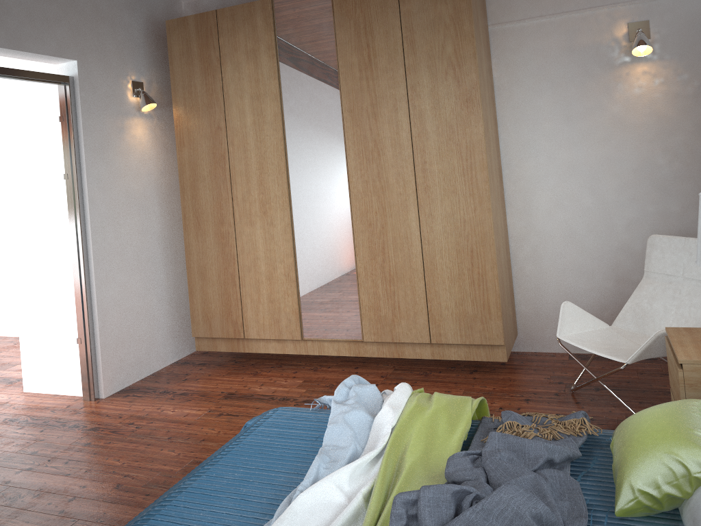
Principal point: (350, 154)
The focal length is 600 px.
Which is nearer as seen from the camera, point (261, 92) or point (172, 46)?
point (261, 92)

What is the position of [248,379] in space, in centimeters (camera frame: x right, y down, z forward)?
(-68, 149, 395)

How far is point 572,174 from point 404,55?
4.41 ft

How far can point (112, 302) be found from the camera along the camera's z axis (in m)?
3.98

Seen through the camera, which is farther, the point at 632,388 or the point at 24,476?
the point at 632,388

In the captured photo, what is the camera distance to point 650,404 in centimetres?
303

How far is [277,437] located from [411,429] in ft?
1.83

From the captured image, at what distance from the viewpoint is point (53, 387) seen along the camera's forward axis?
401 centimetres

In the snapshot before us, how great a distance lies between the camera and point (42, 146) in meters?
4.02

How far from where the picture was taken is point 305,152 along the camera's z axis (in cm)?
394

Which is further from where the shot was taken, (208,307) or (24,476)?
(208,307)

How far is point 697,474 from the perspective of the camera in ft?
5.13

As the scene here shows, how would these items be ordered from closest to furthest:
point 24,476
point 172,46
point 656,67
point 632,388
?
point 24,476, point 632,388, point 656,67, point 172,46

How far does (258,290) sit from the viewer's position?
4.07 meters

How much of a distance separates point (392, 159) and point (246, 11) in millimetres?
1448

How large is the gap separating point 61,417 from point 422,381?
2.18 meters

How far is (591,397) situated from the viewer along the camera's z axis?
3174mm

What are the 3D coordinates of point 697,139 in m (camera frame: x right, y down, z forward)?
(2.10, -0.09, 3.61)

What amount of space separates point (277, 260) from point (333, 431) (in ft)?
6.19

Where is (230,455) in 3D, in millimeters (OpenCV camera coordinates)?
(-448, 1123, 2228)

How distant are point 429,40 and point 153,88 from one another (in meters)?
2.20

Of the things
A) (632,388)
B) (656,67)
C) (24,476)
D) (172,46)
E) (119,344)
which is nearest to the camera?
(24,476)

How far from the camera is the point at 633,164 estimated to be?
374cm
